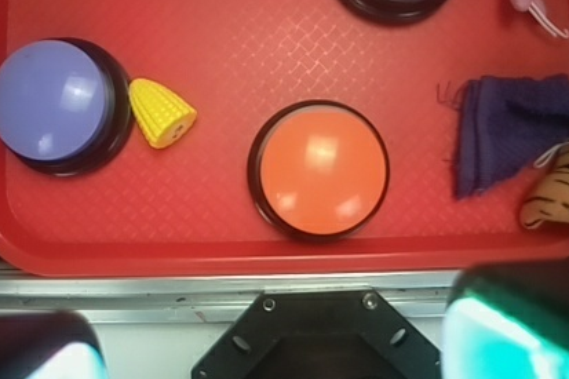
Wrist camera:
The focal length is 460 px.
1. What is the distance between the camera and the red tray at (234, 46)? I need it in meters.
Looks like 0.292 meters.
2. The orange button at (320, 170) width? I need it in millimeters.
81 millimeters
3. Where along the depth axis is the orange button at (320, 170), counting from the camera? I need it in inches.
Looks like 10.0 inches.
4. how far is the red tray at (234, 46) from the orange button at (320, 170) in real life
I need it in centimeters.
~10.3 centimeters
